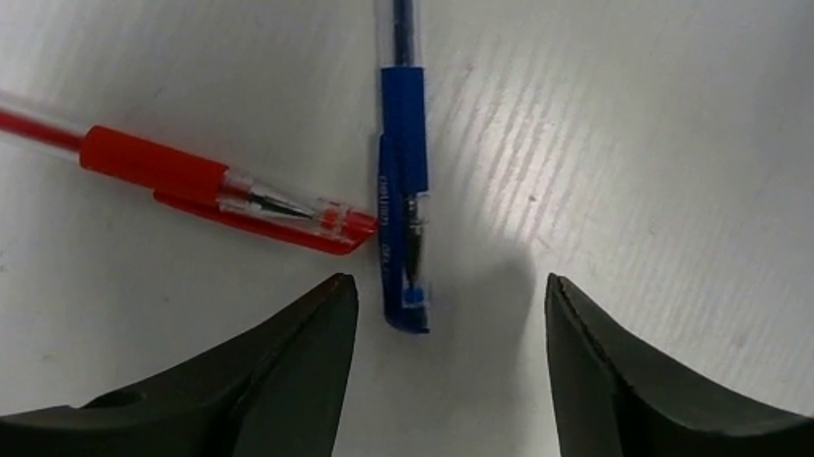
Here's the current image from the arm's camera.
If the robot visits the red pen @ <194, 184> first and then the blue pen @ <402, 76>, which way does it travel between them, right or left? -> Right
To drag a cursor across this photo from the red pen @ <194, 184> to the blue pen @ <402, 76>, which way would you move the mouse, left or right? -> Right
